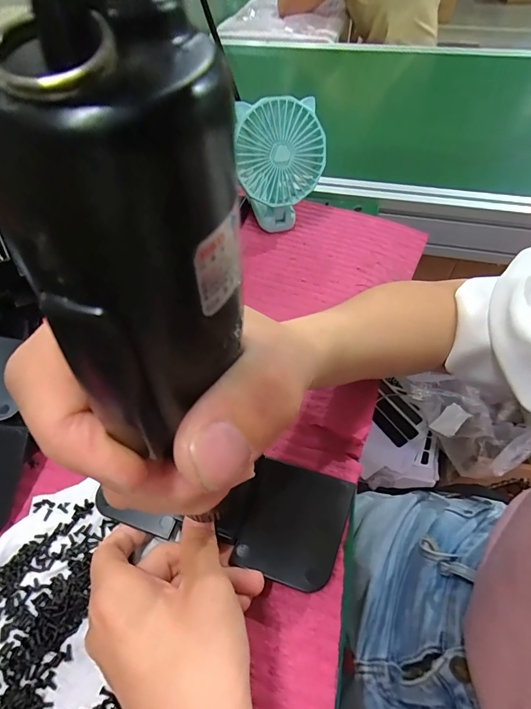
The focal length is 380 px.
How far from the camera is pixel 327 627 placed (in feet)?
0.72

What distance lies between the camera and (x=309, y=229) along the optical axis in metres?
0.46

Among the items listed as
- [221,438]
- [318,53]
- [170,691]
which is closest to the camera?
[221,438]

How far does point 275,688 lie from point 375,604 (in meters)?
0.24

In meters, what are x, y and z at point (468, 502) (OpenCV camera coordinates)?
(0.220, 0.160, 0.411)

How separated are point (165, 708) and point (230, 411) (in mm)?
149

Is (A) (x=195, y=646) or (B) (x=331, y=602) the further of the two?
(B) (x=331, y=602)

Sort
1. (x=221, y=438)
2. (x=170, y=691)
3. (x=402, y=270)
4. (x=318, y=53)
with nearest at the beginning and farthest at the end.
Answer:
(x=221, y=438) → (x=170, y=691) → (x=402, y=270) → (x=318, y=53)

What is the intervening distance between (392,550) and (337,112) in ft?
3.80

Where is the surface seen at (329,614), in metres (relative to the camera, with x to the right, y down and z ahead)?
(0.038, 0.154, 0.225)

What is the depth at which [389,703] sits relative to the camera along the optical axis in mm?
361

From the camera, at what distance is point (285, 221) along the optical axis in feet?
1.47

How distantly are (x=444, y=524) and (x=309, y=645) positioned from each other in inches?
9.31

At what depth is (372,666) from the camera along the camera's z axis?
1.225 feet

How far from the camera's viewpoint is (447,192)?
498 millimetres

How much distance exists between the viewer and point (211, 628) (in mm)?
164

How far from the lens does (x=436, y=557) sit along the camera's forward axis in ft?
1.21

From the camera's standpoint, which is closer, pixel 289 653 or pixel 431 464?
pixel 289 653

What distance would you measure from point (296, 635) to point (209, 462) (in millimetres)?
203

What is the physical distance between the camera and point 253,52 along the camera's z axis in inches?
37.05

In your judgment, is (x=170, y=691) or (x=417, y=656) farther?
(x=417, y=656)

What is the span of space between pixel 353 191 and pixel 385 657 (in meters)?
0.55

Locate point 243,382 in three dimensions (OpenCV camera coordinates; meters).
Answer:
(-0.005, 0.006, 0.085)
